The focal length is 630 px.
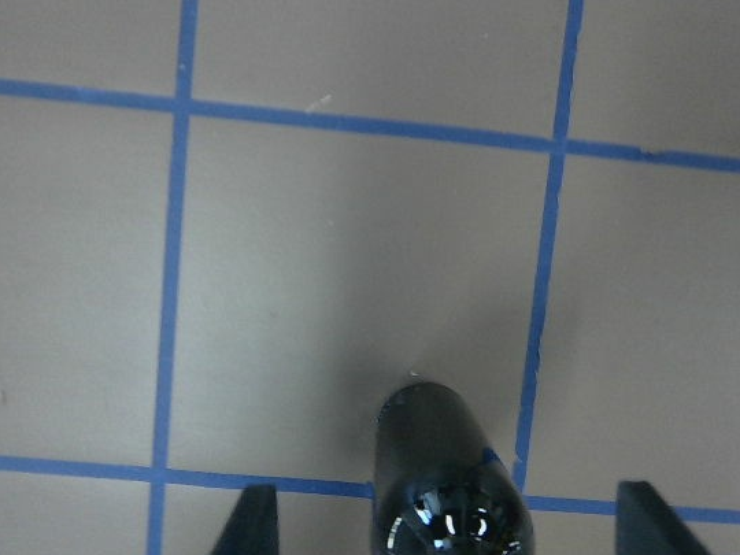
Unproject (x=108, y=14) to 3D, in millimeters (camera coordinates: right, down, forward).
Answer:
(-162, -163, 398)

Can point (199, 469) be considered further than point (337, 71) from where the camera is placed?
Yes

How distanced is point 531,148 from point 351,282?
14.6 cm

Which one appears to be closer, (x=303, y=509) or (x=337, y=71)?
(x=337, y=71)

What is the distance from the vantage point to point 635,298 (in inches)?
16.47

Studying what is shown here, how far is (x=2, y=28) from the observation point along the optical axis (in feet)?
1.309

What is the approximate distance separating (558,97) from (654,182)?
0.085 meters

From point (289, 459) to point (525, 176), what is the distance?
0.245 meters

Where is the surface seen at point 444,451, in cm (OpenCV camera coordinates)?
(3.5, 8.1, 29.5)

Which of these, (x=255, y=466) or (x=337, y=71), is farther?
(x=255, y=466)

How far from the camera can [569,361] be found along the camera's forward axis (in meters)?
0.423

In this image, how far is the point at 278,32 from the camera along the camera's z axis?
40.0 centimetres

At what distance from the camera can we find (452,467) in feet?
0.914

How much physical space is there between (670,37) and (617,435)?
266 mm

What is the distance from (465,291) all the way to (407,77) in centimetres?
14.3

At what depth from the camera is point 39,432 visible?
426 mm

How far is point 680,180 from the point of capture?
41.0 centimetres

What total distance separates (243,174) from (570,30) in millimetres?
229

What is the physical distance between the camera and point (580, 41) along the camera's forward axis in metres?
0.401

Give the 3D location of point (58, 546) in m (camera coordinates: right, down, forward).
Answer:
(-0.209, 0.180, 0.434)

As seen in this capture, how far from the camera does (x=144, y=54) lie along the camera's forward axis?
1.316 ft
